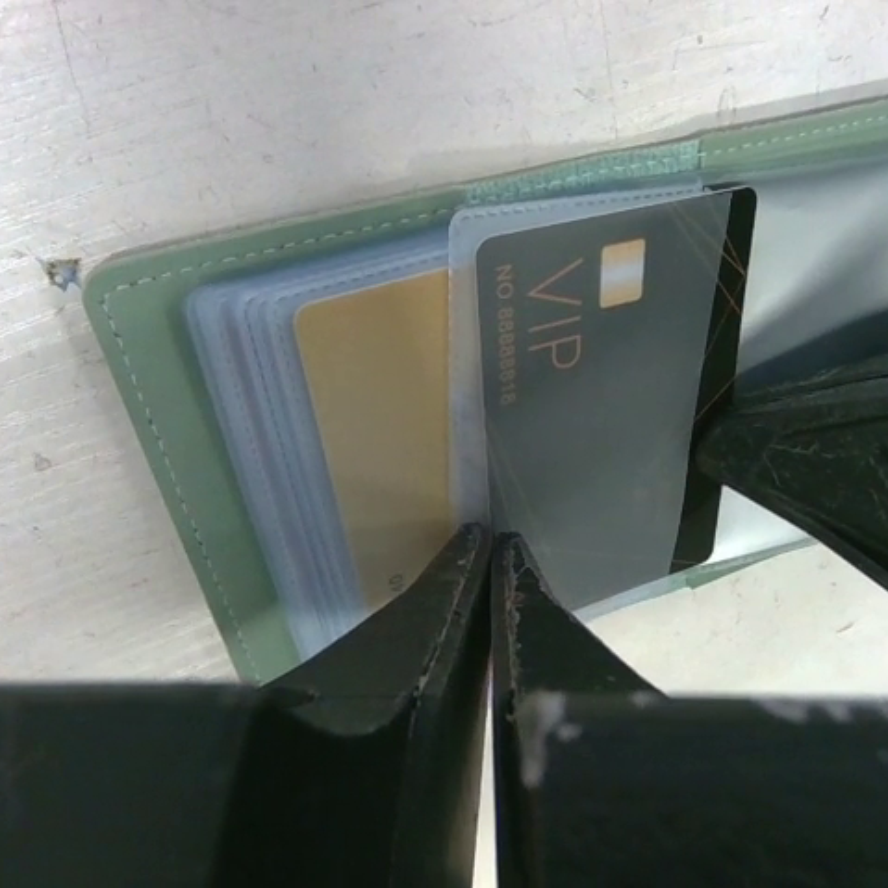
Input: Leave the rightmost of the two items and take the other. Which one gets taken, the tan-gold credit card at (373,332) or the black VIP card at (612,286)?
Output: the tan-gold credit card
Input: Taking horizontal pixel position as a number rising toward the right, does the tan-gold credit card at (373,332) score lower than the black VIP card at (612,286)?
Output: yes
